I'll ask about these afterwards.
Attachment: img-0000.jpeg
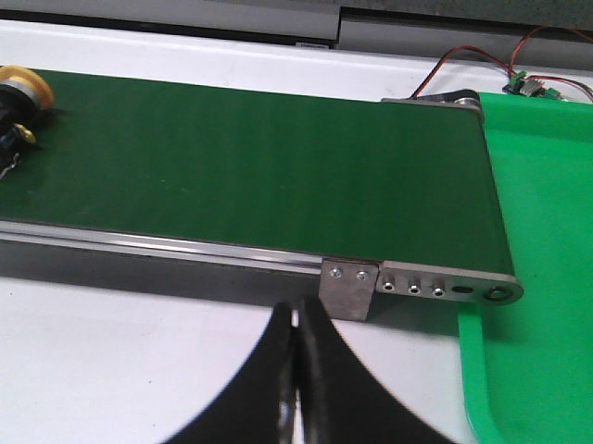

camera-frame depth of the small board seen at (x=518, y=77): 478 mm
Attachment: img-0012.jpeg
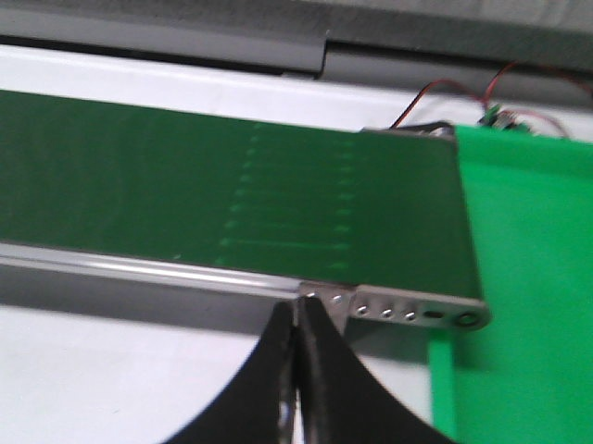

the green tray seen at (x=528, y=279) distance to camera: 363 mm
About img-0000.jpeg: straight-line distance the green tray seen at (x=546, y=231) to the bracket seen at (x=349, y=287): 187 mm
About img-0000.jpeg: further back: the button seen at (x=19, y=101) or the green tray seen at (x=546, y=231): the green tray
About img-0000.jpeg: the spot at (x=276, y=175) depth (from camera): 306 mm
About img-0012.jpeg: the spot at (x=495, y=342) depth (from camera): 323 mm
